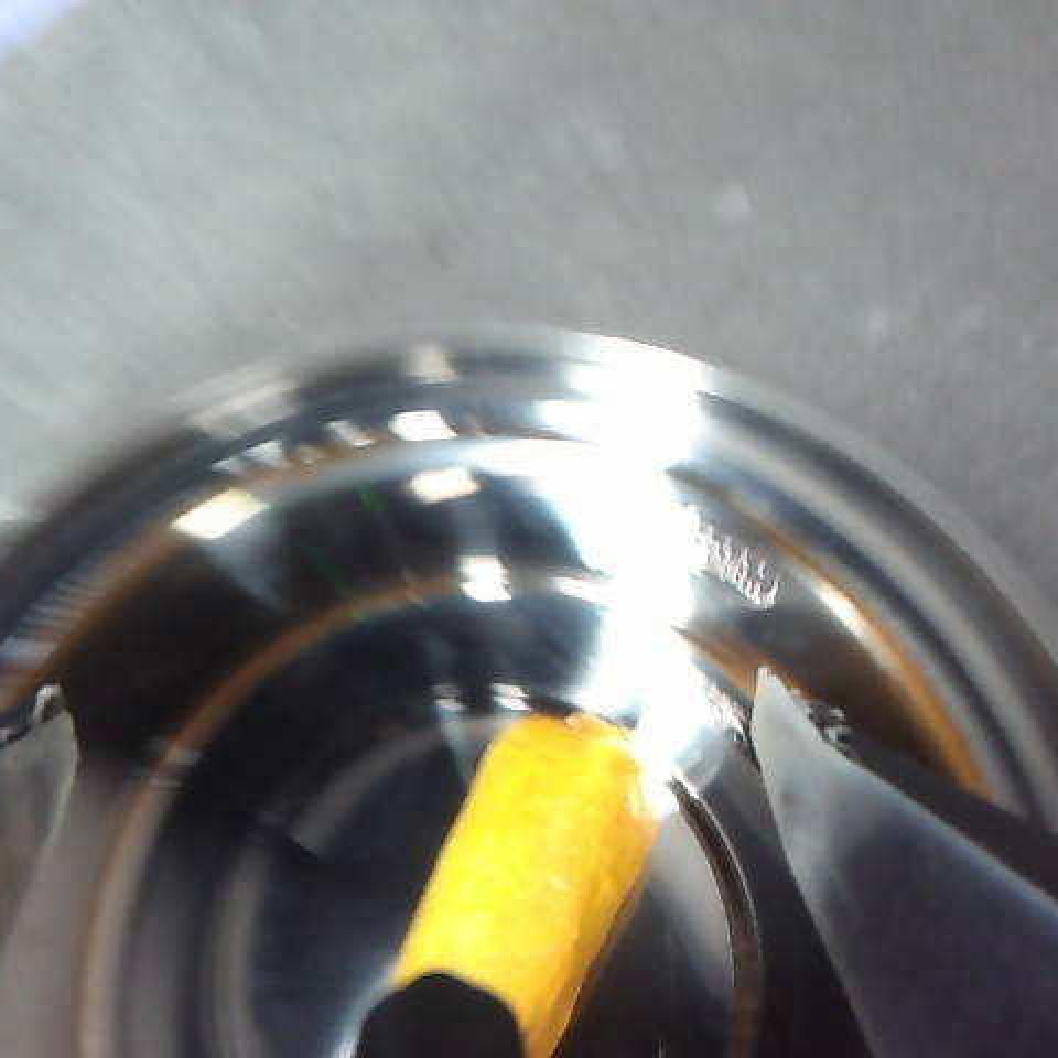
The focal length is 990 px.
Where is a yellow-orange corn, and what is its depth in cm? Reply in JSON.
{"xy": [536, 860], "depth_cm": 20.9}
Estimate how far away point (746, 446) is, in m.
0.20
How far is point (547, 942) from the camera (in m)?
0.20
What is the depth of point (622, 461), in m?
0.21
